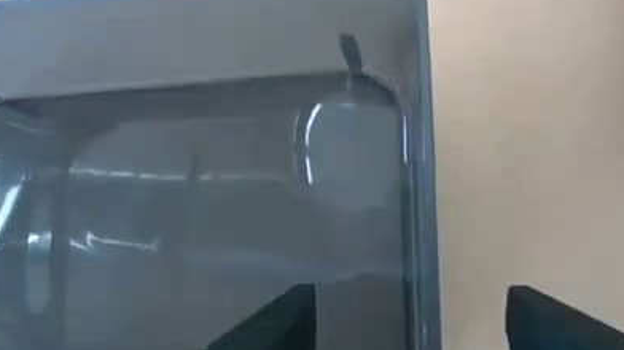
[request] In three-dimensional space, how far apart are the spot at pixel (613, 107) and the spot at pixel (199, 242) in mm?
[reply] ~146 millimetres
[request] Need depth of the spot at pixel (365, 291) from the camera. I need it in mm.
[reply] ~167 millimetres
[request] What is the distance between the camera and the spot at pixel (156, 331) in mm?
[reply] ~184 millimetres
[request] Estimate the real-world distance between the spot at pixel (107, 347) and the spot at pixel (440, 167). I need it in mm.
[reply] ~134 millimetres
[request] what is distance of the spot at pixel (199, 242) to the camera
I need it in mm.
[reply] ~184 millimetres
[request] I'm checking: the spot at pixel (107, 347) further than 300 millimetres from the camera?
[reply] No
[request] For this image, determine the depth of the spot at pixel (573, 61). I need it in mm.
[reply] ~164 millimetres
